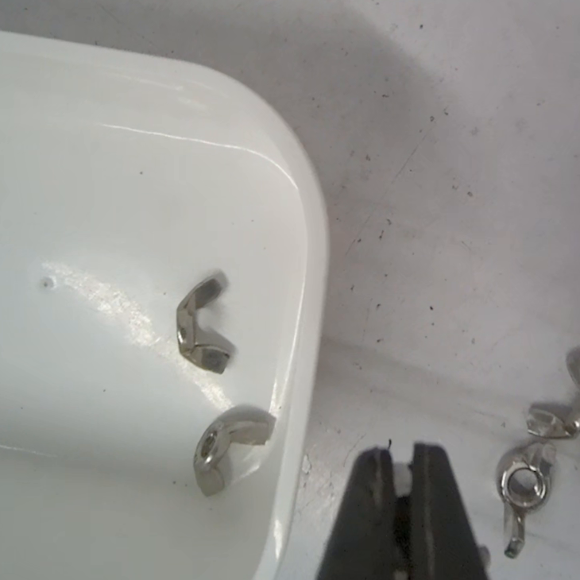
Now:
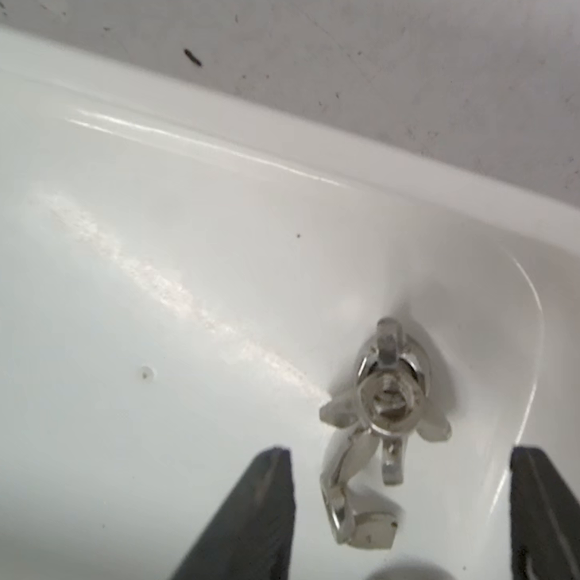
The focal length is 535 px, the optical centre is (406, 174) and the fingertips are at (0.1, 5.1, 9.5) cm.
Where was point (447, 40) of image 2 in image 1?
[224, 36]
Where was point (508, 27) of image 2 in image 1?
[261, 22]
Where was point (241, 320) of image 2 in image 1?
[108, 237]
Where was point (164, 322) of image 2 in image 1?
[60, 245]
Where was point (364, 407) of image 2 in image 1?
[197, 277]
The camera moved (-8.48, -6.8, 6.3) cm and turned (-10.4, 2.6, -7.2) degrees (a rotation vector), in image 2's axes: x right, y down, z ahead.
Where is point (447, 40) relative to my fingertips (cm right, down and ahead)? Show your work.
In image 1: (224, 36)
Lens distortion: small
With the camera's turn undone = (224, 36) rotated by (10.4, -2.6, 7.2) degrees = (209, -103)
Parallax in x = 209 - 447 = -238 px
Pixels from centre = 209 - 406 = -197 px
Depth = (focal length * move right - pixels from centre * move ahead) / parallax = (535 * (-8.48) - (-197) * 6.3) / (-238) = (-4536.8 - (-1241.1)) / (-238) = -3295.7 / (-238) = 13.8 cm
Right of the camera ≈ 1.1 cm
Down from the camera ≈ -3.2 cm
From the fingertips = (right, down, depth) - fingertips = (1.1, -3.2, 13.8) - (0.1, 5.1, 9.5) = (1.0, -8.3, 4.3) cm
If I closed now, would that point be between the fingertips? no
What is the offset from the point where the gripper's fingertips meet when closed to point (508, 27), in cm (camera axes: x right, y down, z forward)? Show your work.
In image 1: (261, 22)
Lens distortion: small
With the camera's turn undone = (261, 22) rotated by (10.4, -2.6, 7.2) degrees = (251, -113)
Parallax in x = 251 - 508 = -257 px
Pixels from centre = 251 - 406 = -155 px
Depth = (focal length * move right - pixels from centre * move ahead) / parallax = (535 * (-8.48) - (-155) * 6.3) / (-257) = (-4536.8 - (-976.5)) / (-257) = -3560.3 / (-257) = 13.9 cm
Right of the camera ≈ 2.7 cm
Down from the camera ≈ -3.6 cm
From the fingertips = (right, down, depth) - fingertips = (2.7, -3.6, 13.9) - (0.1, 5.1, 9.5) = (2.6, -8.7, 4.4) cm
If I closed now, would that point be between the fingertips? no
